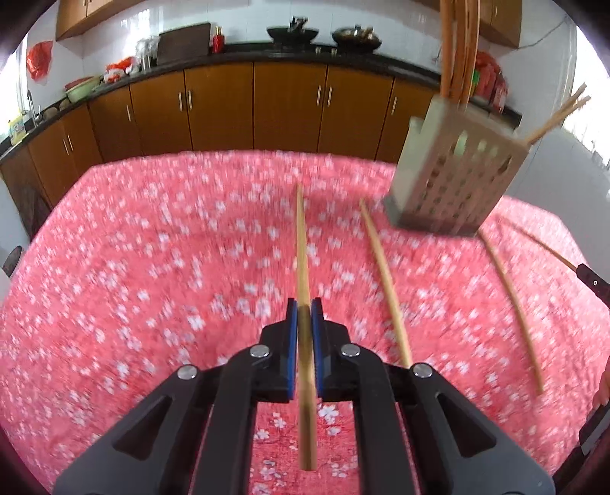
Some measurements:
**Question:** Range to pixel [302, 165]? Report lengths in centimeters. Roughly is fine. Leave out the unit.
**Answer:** 30

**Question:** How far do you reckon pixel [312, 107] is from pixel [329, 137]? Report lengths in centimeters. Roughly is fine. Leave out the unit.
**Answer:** 21

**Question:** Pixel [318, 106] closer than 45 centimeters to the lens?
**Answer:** No.

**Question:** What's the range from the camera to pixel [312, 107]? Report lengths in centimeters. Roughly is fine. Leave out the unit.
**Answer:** 110

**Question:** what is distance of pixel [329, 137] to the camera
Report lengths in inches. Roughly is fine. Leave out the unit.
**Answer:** 49

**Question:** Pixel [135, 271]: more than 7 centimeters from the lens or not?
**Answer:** Yes.

